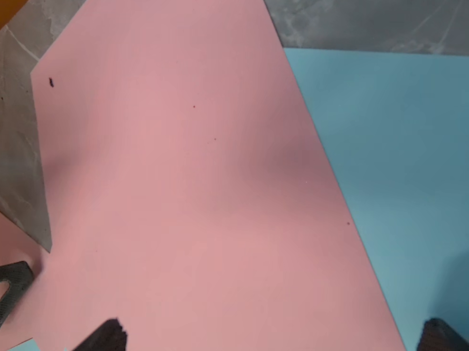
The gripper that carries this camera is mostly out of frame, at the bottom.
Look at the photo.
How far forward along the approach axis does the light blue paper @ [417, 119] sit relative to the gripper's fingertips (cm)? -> 4.3 cm
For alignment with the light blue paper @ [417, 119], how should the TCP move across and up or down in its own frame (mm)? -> 50 mm to the right, 48 mm up
